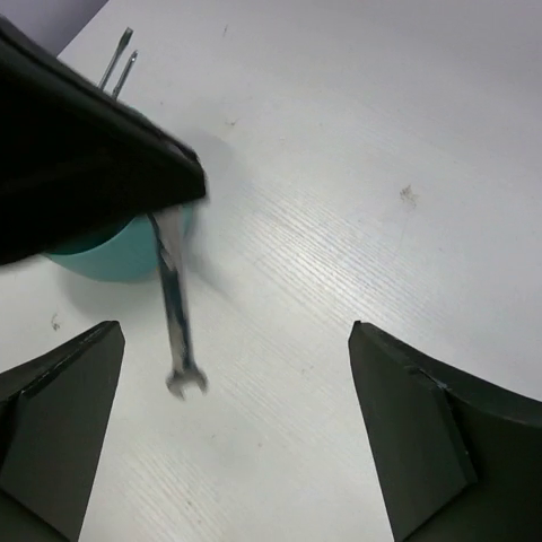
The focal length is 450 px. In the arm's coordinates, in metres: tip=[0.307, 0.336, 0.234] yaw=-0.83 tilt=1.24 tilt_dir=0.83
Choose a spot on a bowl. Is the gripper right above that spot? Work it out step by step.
Bowl: at (119, 251)
Going straight down, the gripper lands at: (312, 396)
Gap right in the picture ~ -0.141 m
Gap up in the picture ~ 0.111 m
Picture right, in the arm's axes = (cos(yaw), sin(yaw)) = (cos(-0.83), sin(-0.83)) = (0.675, -0.738)
Picture up, in the arm's axes = (-sin(yaw), cos(yaw)) = (0.738, 0.675)
Move = gap right * picture right + gap up * picture up = -0.141 * (0.675, -0.738) + 0.111 * (0.738, 0.675) = (-0.013, 0.179) m
New position = tip + move = (0.307, 0.336) + (-0.013, 0.179) = (0.294, 0.515) m
Length of the move = sqrt((-0.013)**2 + 0.179**2) = 0.179 m
Lined up (within 0.02 m)? 0.179 >= 0.02, so no
